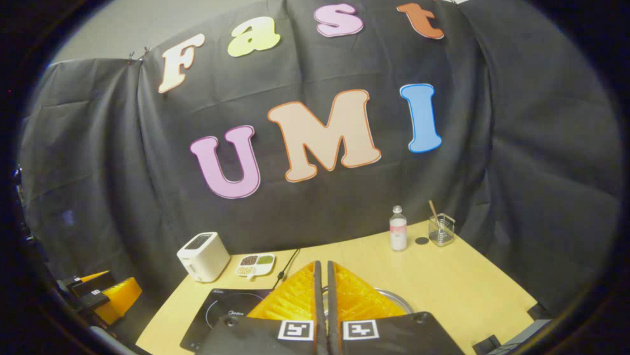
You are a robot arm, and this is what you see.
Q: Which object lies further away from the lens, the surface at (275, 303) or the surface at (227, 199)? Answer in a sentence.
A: Comparing the surface at (227, 199) and the surface at (275, 303), the more distant object is the surface at (227, 199).
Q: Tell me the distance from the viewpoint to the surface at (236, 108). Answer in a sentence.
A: The distance between the lens and the surface at (236, 108) is 70.8 cm.
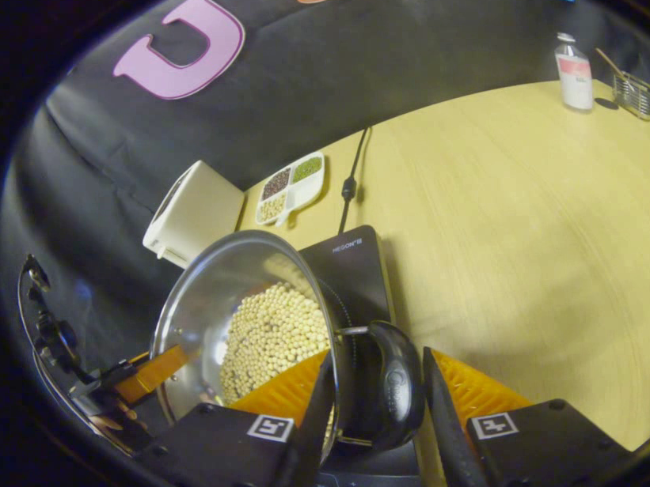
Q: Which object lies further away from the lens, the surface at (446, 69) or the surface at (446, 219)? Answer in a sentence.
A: Comparing the surface at (446, 219) and the surface at (446, 69), the more distant object is the surface at (446, 69).
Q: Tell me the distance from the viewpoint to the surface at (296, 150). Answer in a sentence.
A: The distance between the lens and the surface at (296, 150) is 55.0 cm.
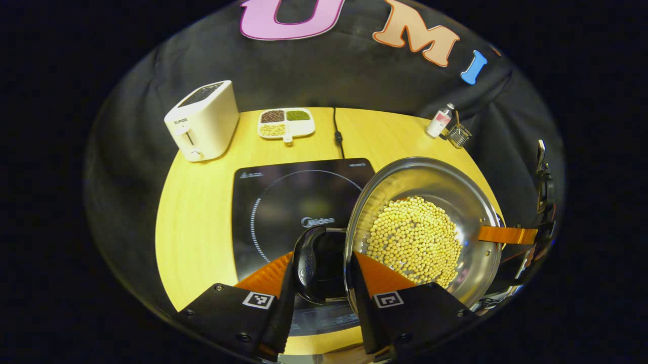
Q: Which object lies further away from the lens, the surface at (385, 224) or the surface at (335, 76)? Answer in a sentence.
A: Comparing the surface at (335, 76) and the surface at (385, 224), the more distant object is the surface at (335, 76).
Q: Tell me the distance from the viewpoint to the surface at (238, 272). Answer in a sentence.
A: The distance between the lens and the surface at (238, 272) is 17.5 cm.
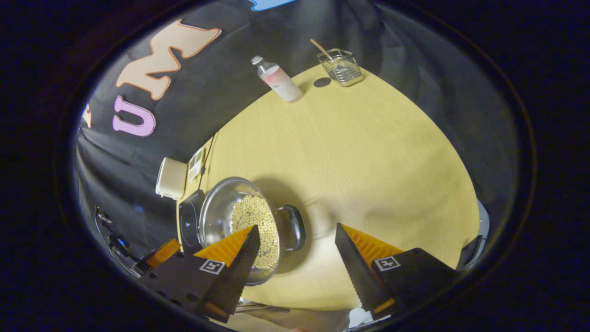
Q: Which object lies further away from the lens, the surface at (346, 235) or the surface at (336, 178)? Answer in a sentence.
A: Comparing the surface at (336, 178) and the surface at (346, 235), the more distant object is the surface at (336, 178).
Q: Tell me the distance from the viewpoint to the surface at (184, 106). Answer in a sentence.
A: The distance between the lens and the surface at (184, 106) is 41.1 cm.
